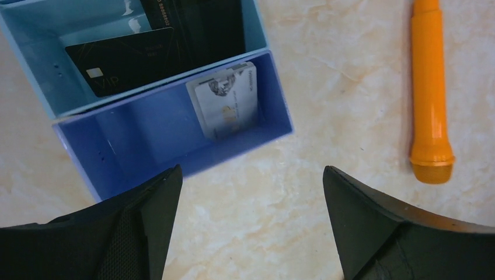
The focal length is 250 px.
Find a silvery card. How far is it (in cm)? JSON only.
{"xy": [225, 99], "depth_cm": 22.9}
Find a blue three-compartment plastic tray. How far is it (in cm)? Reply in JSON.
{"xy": [175, 146], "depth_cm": 26.5}
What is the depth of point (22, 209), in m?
0.24
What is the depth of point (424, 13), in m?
0.29
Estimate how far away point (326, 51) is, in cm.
29.4
